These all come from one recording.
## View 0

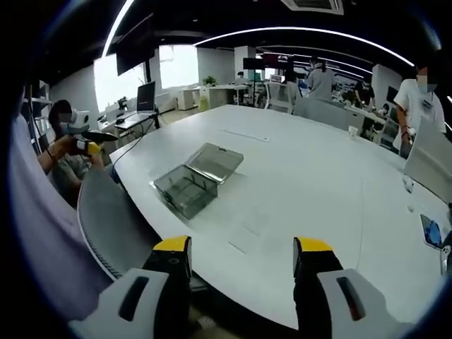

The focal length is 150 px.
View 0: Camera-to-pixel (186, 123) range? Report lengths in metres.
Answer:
0.957 meters
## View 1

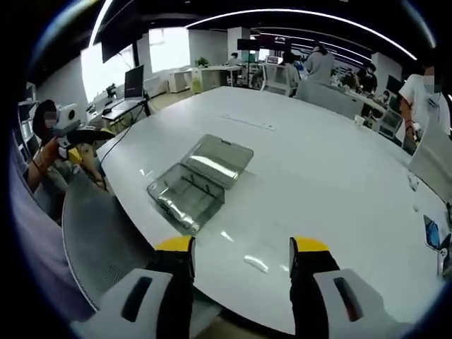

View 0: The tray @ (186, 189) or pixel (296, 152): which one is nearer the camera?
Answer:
the tray @ (186, 189)
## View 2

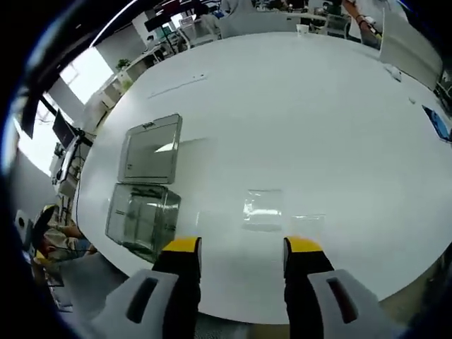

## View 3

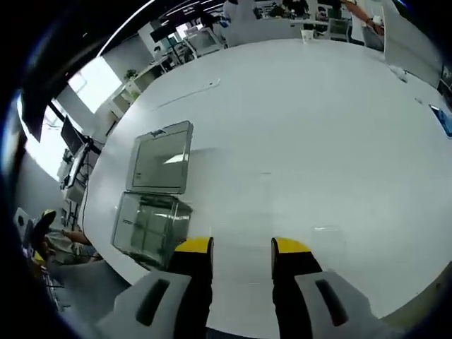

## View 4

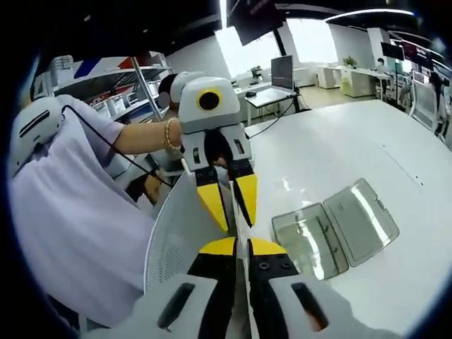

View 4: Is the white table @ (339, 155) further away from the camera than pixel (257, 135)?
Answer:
no
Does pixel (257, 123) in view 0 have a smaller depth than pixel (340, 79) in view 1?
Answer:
yes
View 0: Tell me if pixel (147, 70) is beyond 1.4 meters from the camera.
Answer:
no
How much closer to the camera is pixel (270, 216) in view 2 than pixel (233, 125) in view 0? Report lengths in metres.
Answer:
0.691 meters
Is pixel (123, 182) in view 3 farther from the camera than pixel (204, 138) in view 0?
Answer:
no
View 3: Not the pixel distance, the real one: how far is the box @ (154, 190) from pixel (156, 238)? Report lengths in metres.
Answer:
0.087 meters
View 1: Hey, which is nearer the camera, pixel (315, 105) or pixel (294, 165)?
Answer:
pixel (294, 165)
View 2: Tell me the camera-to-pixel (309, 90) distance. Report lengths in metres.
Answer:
0.278 meters
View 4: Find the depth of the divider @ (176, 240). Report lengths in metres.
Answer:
0.253 meters
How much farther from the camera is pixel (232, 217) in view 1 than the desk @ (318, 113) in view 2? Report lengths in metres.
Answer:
0.067 meters
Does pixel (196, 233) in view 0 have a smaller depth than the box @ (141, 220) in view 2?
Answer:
no
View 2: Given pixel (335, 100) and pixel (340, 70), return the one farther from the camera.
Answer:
pixel (340, 70)
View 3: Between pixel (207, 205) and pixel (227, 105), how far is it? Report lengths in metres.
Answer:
0.246 meters
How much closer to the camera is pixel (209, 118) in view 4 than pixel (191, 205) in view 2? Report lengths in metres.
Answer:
0.059 meters
